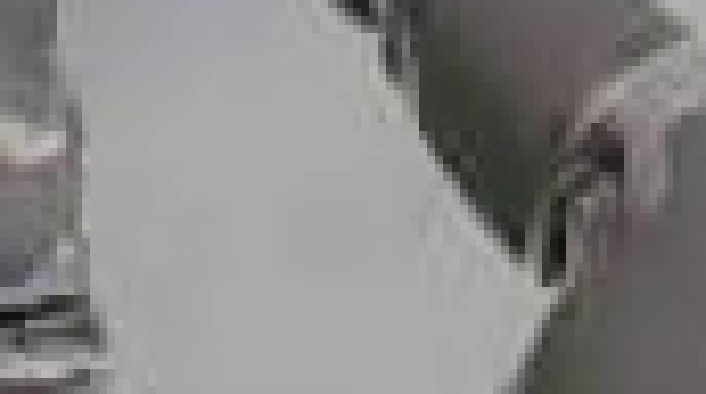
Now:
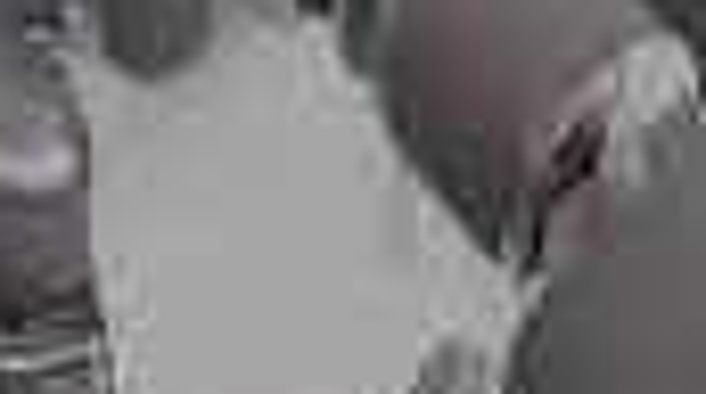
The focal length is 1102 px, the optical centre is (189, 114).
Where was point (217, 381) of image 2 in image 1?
[434, 197]
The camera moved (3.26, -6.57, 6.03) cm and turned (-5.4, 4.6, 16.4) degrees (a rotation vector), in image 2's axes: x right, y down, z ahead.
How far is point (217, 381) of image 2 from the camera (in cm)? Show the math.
Same point in image 1: (434, 197)
Lens distortion: too large to triangulate
Depth by eye ≈ 21.4 cm
